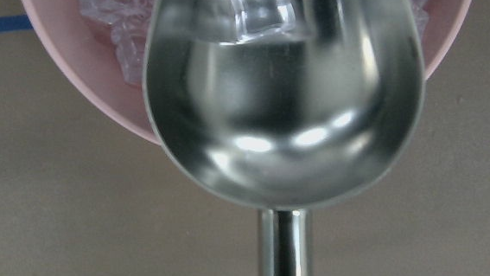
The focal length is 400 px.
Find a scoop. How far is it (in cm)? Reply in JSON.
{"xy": [285, 122], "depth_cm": 14.5}
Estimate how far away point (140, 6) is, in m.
0.207
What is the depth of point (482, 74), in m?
0.272
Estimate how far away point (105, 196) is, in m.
0.264
